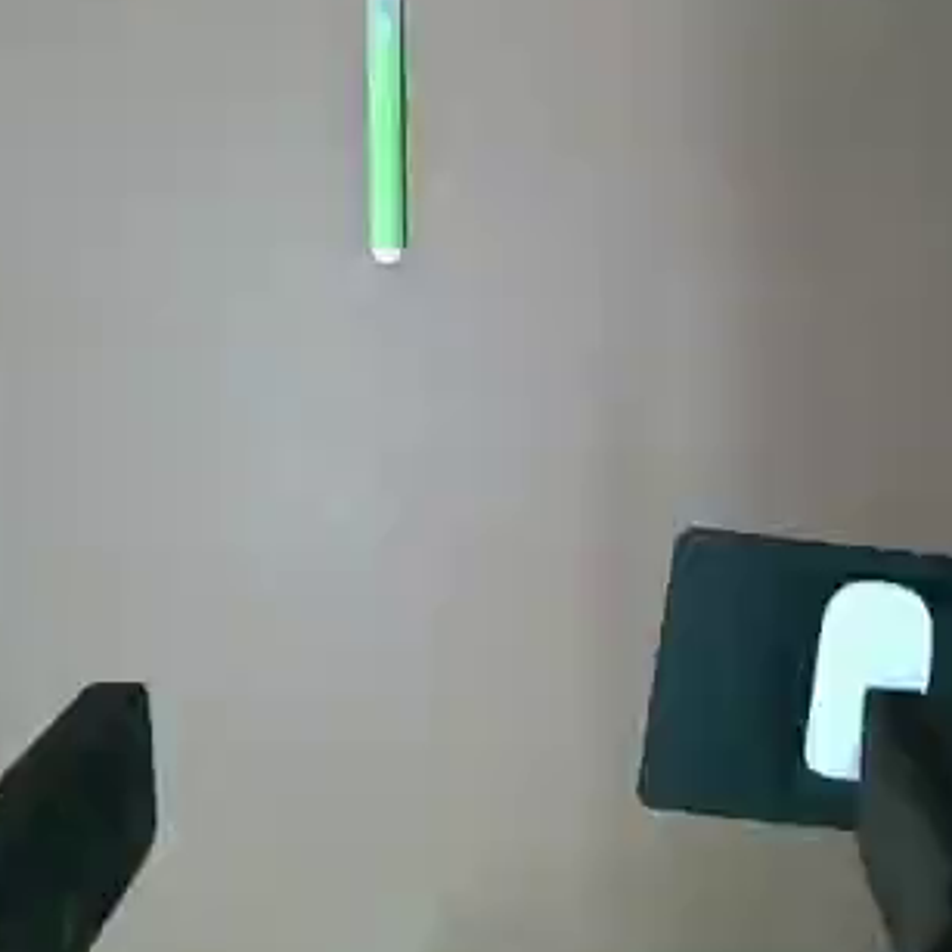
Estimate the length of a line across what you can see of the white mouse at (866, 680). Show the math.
Physical size ≈ 5.6 cm
Edges: (817, 674), (924, 689)
Apparent size = √((924 − 817)² + (689 − 674)²) = 108 px
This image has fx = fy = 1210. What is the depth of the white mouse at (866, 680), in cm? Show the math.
Distance from the camera = focal length × physical size / apparent size = 1210 × 5.6 / 108 = 62.7 cm
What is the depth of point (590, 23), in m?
0.561
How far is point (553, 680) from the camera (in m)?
0.630
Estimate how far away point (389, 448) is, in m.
0.604
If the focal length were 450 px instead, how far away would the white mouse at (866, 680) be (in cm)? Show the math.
Distance from the camera = focal length × physical size / apparent size = 450 × 5.6 / 108 = 23.3 cm
